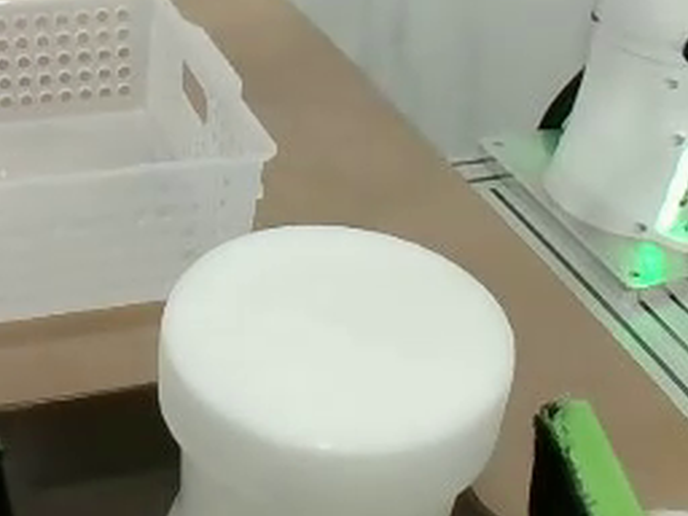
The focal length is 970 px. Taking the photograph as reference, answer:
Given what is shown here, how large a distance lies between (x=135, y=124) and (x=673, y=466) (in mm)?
346

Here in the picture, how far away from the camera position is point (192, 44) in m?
0.48

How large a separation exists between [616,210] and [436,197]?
290mm

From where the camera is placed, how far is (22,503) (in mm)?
313

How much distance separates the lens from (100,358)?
38.6cm

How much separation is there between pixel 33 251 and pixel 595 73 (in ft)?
1.67

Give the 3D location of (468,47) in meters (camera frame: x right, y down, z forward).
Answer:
(0.216, -0.352, 1.614)

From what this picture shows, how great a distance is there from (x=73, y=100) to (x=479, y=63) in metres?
1.19

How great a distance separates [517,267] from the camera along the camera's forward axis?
0.47 m

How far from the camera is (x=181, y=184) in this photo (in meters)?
0.39

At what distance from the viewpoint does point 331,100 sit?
0.60 m

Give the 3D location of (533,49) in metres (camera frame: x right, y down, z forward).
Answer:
(0.340, -0.361, 1.676)

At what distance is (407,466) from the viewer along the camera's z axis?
0.11 metres

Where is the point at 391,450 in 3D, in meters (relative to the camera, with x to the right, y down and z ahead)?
(0.006, 0.022, 0.112)

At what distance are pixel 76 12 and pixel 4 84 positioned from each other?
0.192 feet

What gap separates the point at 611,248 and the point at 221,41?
34.4cm

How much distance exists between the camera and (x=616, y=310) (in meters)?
0.70

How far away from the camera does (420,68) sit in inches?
63.12

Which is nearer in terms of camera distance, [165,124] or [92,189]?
[92,189]
